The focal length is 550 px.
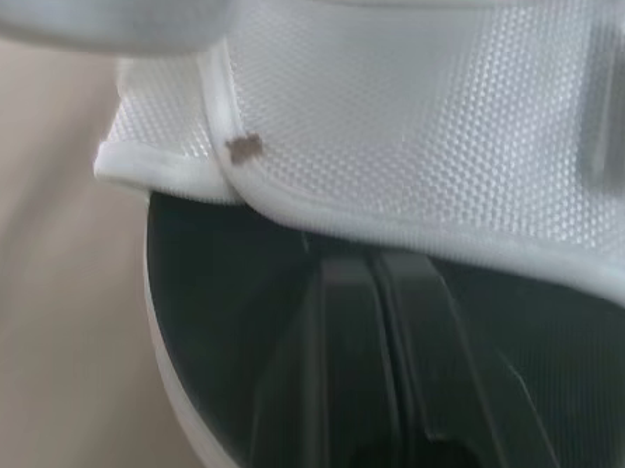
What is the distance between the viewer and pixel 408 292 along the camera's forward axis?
7.1 cm

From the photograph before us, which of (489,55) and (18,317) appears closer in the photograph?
(489,55)

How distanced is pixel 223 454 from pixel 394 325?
0.130 feet

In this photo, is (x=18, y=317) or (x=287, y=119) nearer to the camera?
(x=287, y=119)

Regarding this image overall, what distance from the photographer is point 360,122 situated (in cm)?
9.3

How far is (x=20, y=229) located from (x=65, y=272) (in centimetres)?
2.3

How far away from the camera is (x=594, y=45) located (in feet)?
0.31

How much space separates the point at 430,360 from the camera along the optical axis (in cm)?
6.1

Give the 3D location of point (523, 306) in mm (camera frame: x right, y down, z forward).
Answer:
(34, 12, 90)

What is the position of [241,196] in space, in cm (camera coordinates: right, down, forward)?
(-1.2, -0.7, 9.7)

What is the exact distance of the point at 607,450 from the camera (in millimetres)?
80

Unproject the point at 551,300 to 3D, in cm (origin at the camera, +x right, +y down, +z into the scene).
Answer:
(3.9, 1.1, 9.0)

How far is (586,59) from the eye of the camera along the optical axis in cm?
9.2

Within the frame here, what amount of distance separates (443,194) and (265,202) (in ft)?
0.10

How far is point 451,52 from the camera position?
9.3 centimetres

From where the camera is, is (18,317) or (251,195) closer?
(251,195)

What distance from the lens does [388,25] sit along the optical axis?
0.10 m

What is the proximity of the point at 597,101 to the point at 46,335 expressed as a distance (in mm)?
124

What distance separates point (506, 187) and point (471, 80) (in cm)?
1.9

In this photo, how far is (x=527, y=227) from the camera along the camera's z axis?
3.49 inches

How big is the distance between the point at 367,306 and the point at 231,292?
0.110 ft
